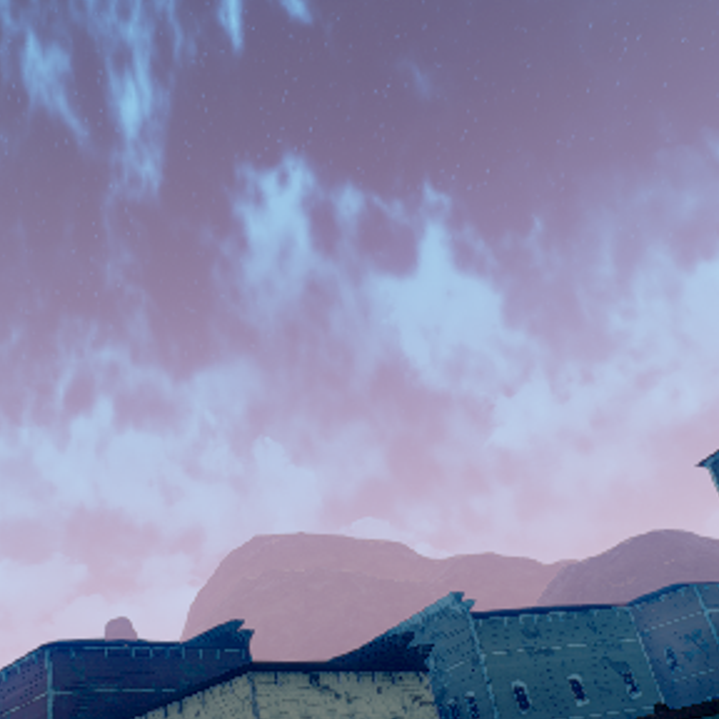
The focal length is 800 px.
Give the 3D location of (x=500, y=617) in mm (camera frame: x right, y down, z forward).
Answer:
(8040, 15610, 47700)

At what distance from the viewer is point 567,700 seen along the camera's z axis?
153ft

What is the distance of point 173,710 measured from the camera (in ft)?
99.2

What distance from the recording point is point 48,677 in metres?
33.5

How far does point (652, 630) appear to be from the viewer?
2527 inches

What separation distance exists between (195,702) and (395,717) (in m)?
8.25

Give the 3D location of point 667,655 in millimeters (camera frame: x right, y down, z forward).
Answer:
(23113, 23101, 63073)

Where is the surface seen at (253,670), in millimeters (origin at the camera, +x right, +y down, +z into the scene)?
(-3931, 11310, 27643)

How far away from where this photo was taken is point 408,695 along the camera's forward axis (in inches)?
1303

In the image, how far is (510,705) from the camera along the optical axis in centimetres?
4475

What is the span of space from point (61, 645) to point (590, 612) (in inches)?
1278

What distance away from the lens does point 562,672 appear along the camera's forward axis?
47500 mm

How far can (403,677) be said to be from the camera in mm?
33418

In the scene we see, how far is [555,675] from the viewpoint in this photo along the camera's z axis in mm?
47178
